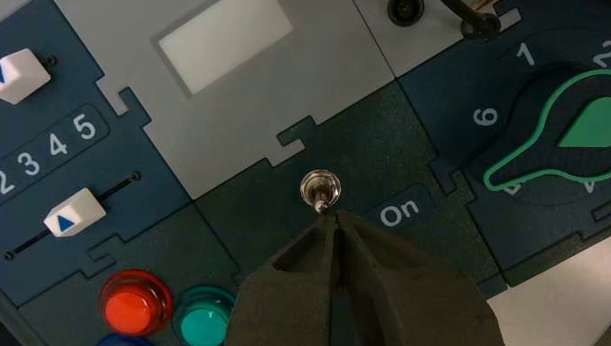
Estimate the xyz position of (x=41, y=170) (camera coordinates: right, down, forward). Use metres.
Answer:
(-0.111, -0.001, 0.161)

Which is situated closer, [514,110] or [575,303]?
[514,110]

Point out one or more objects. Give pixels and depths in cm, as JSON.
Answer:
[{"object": "top switch", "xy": [320, 191], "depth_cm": 16.1}]

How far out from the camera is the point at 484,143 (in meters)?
0.156

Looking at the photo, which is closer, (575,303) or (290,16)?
(290,16)

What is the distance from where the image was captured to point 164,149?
15.9 centimetres

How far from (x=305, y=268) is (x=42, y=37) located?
14.0 centimetres

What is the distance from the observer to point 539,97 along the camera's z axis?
13.9cm

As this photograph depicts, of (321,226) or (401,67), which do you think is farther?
(401,67)

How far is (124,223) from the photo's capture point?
0.167m

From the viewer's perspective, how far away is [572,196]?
0.161 meters

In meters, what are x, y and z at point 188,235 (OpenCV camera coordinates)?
(-0.051, 0.027, 0.168)

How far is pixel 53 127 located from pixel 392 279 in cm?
14.9

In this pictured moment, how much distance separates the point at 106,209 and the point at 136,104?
48mm

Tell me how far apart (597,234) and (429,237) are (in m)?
0.074

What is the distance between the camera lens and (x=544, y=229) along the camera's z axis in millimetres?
165

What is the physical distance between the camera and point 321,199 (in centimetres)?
16.1

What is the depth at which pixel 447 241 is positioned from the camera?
0.167 m
